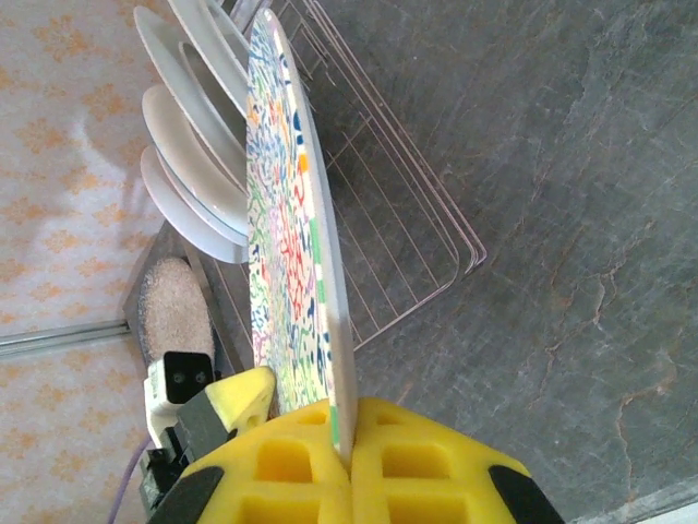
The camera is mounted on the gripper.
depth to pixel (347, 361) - 0.074 m.
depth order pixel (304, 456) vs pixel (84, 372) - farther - Pixel (84, 372).
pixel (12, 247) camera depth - 0.679 m.
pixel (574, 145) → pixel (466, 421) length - 0.278 m.
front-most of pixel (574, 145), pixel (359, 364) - Pixel (574, 145).
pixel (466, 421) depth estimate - 0.429 m.
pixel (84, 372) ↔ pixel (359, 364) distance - 0.703 m.
